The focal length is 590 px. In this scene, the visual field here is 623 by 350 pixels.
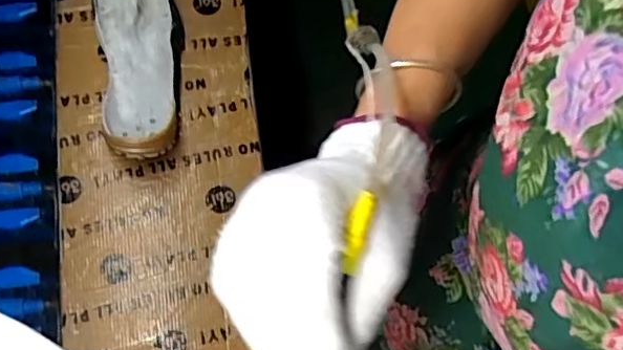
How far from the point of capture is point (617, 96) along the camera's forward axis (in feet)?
0.74

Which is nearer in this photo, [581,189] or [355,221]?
[581,189]

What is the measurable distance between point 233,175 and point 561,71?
1.554 ft

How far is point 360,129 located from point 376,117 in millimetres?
11

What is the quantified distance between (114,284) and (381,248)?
1.364 ft

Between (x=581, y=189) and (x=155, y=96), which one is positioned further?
(x=155, y=96)

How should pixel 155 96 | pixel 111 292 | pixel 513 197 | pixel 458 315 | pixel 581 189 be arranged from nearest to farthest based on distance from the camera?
pixel 581 189, pixel 513 197, pixel 458 315, pixel 111 292, pixel 155 96

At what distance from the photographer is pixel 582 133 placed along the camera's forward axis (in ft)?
0.75

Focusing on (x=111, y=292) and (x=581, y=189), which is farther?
(x=111, y=292)

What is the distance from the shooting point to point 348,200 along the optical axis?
27.1cm

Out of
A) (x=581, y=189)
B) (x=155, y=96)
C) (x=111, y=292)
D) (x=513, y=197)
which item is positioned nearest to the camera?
(x=581, y=189)

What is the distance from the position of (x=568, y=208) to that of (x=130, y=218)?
508 mm

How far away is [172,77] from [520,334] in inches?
20.40

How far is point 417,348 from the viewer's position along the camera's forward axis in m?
0.43

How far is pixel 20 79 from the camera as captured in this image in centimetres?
72.2

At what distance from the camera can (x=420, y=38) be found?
0.38 m

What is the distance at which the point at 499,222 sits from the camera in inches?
10.97

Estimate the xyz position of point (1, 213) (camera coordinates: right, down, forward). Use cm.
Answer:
(-36.7, 4.4, 65.1)

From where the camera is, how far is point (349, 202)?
0.27m

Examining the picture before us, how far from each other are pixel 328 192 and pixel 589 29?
11.3 cm

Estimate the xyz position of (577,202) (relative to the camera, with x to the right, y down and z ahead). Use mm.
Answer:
(93, 11, 227)

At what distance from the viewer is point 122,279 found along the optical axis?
24.14 inches

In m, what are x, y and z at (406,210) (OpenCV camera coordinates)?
(0.045, 0.018, 0.299)
